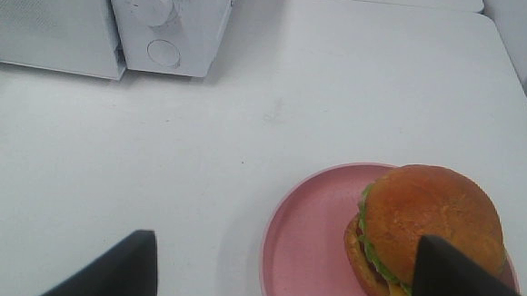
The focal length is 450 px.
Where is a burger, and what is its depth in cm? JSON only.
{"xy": [422, 219], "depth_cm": 31.3}
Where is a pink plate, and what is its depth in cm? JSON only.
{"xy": [304, 294], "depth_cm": 36.4}
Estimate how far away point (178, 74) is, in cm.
55.1
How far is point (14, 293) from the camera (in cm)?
36.0
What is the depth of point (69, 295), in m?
0.081
